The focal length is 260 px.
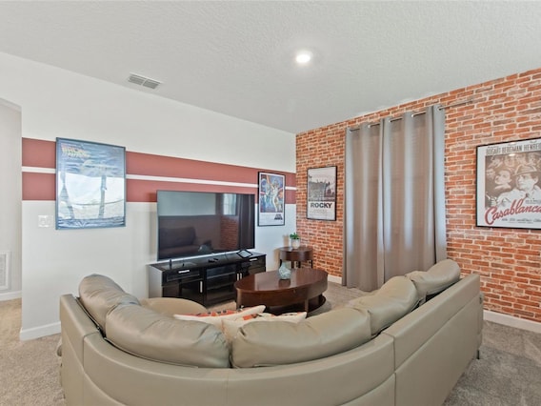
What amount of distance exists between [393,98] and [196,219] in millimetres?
3134

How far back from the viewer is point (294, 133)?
5355mm

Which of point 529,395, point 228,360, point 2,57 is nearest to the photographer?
point 228,360

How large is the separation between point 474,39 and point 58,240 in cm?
445

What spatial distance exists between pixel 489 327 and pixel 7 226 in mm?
6275

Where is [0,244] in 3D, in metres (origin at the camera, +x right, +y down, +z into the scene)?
(-3.79, 0.58, 3.65)

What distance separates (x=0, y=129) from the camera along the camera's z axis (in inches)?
144

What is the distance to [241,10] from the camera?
1964mm

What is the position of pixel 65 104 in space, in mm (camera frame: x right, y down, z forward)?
(-2233, -1074, 2836)

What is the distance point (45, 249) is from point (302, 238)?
12.9 ft

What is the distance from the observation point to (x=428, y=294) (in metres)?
1.84

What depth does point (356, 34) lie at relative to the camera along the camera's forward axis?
223 centimetres

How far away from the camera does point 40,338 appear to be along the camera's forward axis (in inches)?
104

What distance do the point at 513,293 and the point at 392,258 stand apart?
1306mm

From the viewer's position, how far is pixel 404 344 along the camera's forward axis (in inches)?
51.3

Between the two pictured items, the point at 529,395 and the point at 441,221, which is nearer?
the point at 529,395

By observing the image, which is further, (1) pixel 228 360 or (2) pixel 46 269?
(2) pixel 46 269

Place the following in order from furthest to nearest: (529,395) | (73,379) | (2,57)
(2,57)
(529,395)
(73,379)

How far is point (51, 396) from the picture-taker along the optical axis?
1.87 m

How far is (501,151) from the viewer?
3.04m

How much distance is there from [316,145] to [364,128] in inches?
41.3

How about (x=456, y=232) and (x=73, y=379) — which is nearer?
(x=73, y=379)

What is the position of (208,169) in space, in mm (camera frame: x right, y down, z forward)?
(-960, -521, 4041)
